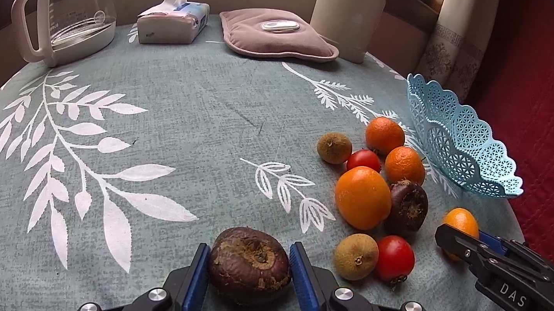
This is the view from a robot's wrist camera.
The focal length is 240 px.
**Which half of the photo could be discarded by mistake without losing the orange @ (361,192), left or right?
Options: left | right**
left

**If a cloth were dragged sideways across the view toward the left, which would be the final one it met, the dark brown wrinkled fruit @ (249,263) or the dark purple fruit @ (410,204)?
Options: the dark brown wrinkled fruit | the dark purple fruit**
the dark brown wrinkled fruit

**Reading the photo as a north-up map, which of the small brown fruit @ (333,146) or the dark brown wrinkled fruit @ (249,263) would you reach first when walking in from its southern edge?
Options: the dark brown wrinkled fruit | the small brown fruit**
the dark brown wrinkled fruit

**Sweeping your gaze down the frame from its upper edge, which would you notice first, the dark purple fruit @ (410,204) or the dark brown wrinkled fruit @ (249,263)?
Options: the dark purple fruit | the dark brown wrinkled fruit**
the dark purple fruit

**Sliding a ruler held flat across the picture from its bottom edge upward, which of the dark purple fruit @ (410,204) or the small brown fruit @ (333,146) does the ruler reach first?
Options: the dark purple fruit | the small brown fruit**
the dark purple fruit

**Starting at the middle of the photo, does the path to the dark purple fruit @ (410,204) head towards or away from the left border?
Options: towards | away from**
away from

